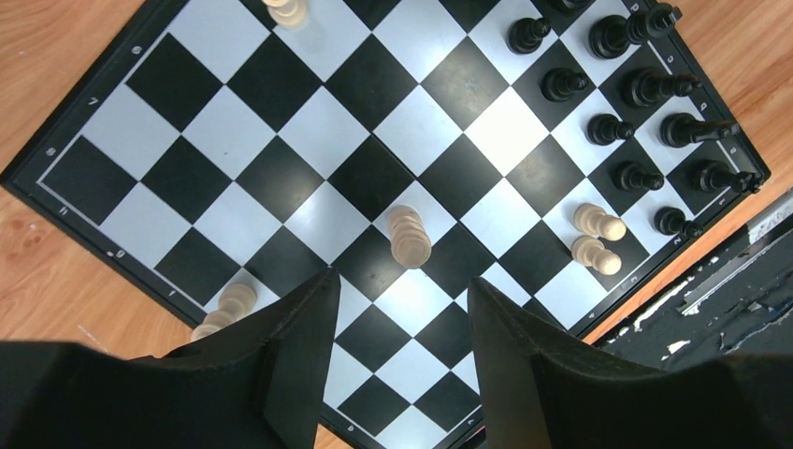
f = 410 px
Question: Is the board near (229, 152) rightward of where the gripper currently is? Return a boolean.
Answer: false

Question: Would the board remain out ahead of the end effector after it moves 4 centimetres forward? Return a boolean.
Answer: true

